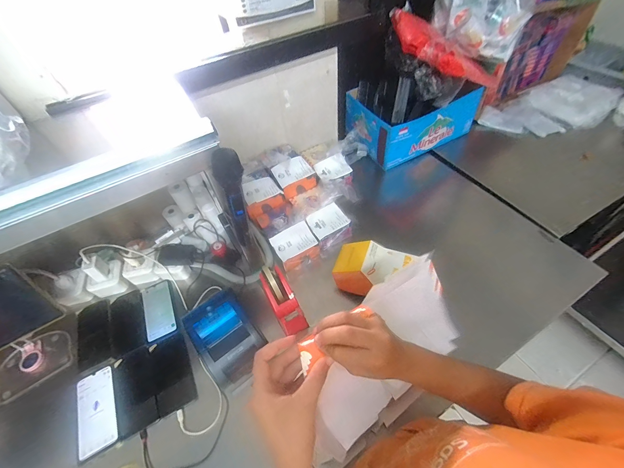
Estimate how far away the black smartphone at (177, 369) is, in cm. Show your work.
Edge pixels: (164, 339), (180, 409)
Actual size parallel to the image plane ≈ 16.2 cm
Size in pixels = sqrt((180 - 164)^2 + (409 - 339)^2) = 72 px
Focal length ≈ 280 px
Depth = focal length * actual size / size in pixels = 280 * 16.2 / 72 = 63.0 cm
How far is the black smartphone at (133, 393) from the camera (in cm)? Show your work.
Edge pixels: (131, 351), (139, 431)
Actual size parallel to the image plane ≈ 17.6 cm
Size in pixels = sqrt((139 - 131)^2 + (431 - 351)^2) = 80 px
Depth = focal length * actual size / size in pixels = 280 * 17.6 / 80 = 61.6 cm
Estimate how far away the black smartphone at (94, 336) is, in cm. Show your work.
Edge pixels: (94, 302), (94, 366)
Actual size parallel to the image plane ≈ 15.9 cm
Size in pixels = 366 - 302 = 64 px
Depth = focal length * actual size / size in pixels = 280 * 15.9 / 64 = 69.6 cm
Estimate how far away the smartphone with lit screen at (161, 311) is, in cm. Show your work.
Edge pixels: (153, 285), (161, 338)
Actual size parallel to the image plane ≈ 13.8 cm
Size in pixels = sqrt((161 - 153)^2 + (338 - 285)^2) = 54 px
Depth = focal length * actual size / size in pixels = 280 * 13.8 / 54 = 71.6 cm
